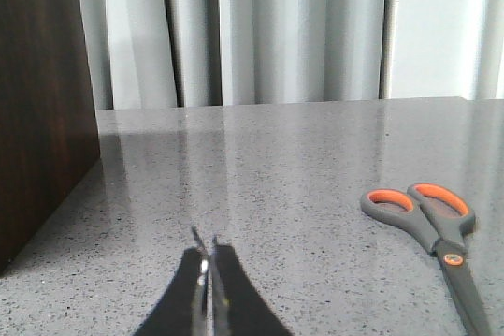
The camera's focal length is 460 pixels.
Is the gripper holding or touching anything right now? Nothing, it looks empty
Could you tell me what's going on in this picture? A pair of grey scissors with orange-lined handles lies on the right of a speckled grey surface. A dark brown object stands along the left edge, and a pale, ridged backdrop runs across the back. The dark tips of a gripper show at the bottom.
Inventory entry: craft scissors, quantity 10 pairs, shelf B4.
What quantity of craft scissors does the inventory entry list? The entry lists 10 pairs of craft scissors.
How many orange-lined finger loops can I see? Two
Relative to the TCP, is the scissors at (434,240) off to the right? Yes
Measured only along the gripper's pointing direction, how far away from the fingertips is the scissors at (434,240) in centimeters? 17.1 cm
